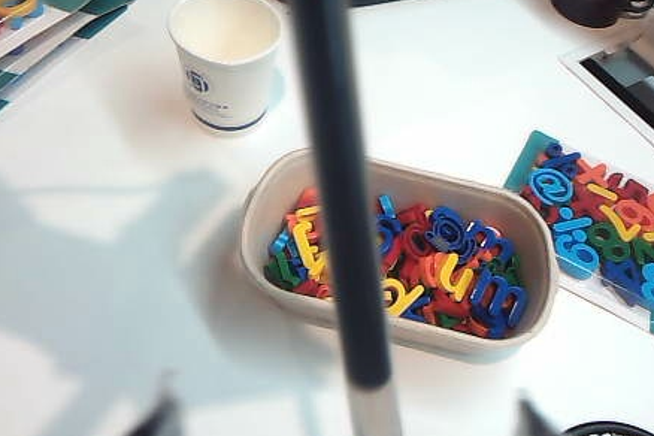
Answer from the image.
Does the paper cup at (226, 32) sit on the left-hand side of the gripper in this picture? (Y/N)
Y

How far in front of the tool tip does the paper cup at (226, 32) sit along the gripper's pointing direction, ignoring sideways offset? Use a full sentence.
Projected onto the approach axis, the distance from the fingertips to the paper cup at (226, 32) comes to 39.2 centimeters.

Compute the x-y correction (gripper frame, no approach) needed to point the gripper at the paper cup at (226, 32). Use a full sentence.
To line the gripper up with the paper cup at (226, 32) in its own frame, it should move 13.0 centimeters to the left and 10.3 centimeters down.

